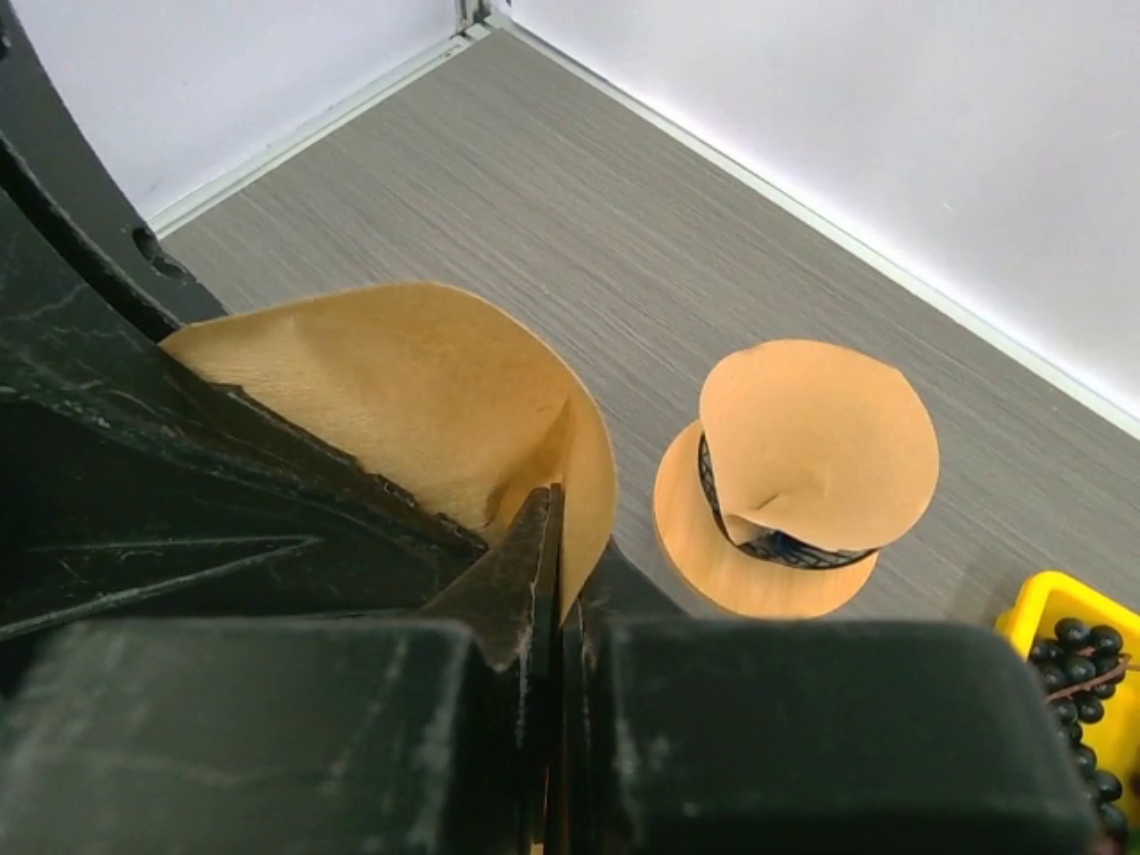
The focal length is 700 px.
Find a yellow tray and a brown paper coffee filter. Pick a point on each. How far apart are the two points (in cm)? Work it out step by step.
Yellow tray: at (1051, 597), depth ≈ 44.1 cm
Brown paper coffee filter: at (417, 378), depth ≈ 13.7 cm
Gap in the image plane ≈ 35.7 cm
Depth gap = 44.1 - 13.7 = 30.4 cm
Total distance = √(gap in the image plane² + depth gap²) = √(35.7² + 30.4²) = 46.9 cm
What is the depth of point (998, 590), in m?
0.498
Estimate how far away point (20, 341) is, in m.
0.076
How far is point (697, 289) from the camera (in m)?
0.606
